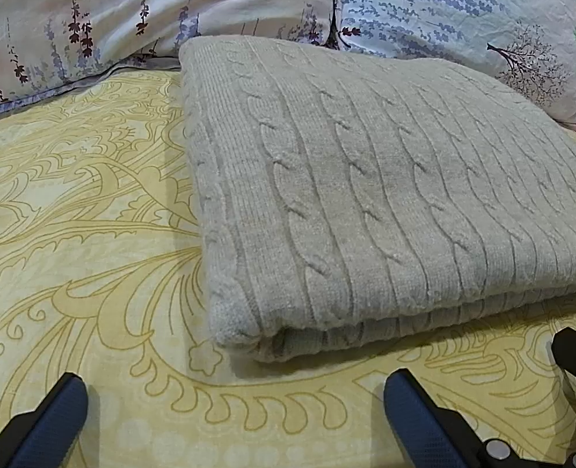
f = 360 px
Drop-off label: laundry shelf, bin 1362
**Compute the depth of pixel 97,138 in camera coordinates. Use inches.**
7.8 inches

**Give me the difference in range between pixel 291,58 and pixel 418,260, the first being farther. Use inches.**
2.7 inches

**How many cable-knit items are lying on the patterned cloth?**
Just one

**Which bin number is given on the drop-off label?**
Bin 1362

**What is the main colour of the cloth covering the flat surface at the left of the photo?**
Yellow

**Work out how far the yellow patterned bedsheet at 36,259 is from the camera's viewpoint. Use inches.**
5.2 inches

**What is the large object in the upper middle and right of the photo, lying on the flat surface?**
It is a folded piece of knitted fabric with a cable pattern.

